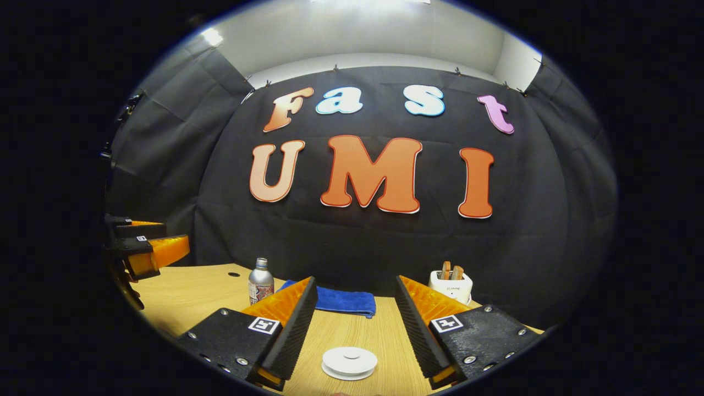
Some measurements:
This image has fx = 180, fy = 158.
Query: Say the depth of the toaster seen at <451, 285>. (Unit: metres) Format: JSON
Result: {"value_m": 0.361}
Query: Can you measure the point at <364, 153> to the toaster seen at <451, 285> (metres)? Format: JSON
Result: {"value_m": 0.576}
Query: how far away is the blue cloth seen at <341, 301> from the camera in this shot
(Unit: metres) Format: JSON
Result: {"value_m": 0.524}
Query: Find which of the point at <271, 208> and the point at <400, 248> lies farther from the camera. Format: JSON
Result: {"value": "point at <271, 208>"}
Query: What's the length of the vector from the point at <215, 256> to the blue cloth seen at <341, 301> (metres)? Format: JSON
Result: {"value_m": 0.678}
